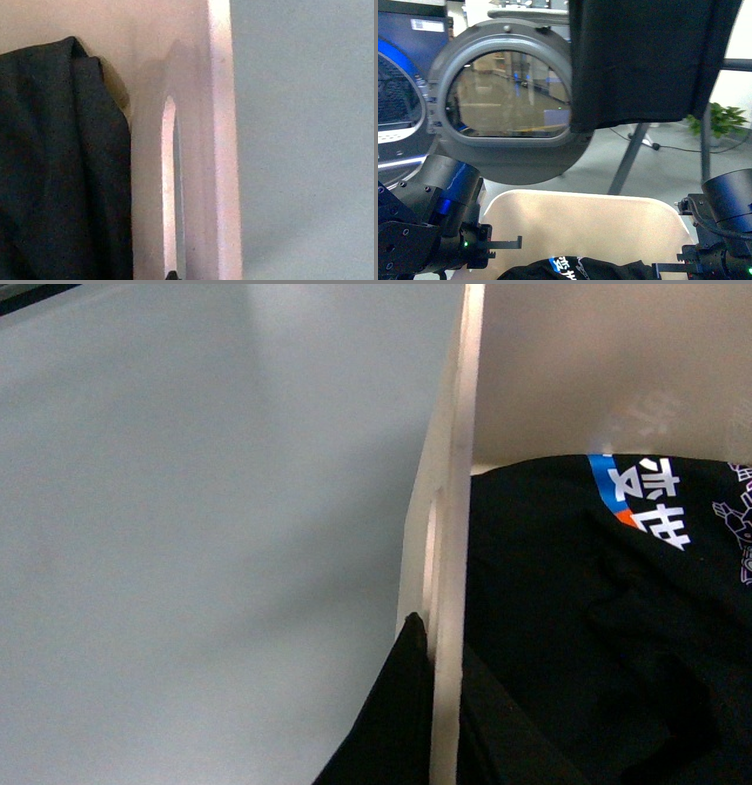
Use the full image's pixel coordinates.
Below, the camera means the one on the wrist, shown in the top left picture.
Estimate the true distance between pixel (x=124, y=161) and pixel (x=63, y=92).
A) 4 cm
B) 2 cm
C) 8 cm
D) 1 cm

A

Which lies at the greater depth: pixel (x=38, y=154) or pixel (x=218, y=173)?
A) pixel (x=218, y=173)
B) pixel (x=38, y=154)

B

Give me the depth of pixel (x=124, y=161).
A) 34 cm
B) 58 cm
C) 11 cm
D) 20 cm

D

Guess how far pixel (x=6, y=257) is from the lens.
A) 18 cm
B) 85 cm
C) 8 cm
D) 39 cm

A

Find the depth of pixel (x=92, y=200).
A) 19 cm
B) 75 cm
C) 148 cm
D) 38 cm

A

